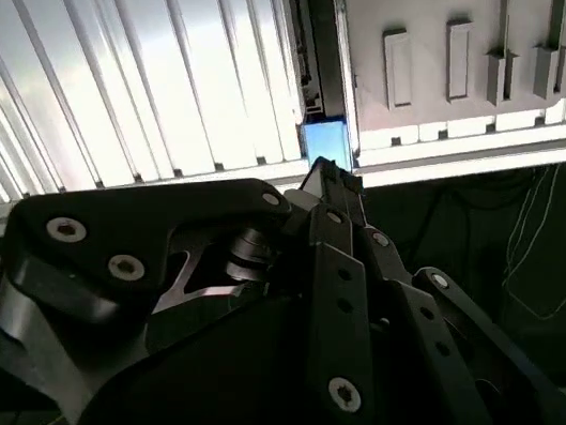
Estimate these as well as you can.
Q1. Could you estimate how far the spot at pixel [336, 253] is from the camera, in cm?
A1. 10.1

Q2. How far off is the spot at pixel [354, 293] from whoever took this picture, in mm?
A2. 90

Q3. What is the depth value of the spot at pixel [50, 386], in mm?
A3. 71

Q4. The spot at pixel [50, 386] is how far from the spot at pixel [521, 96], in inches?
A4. 14.2

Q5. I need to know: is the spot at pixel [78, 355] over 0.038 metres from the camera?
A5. Yes

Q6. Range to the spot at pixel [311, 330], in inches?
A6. 2.9

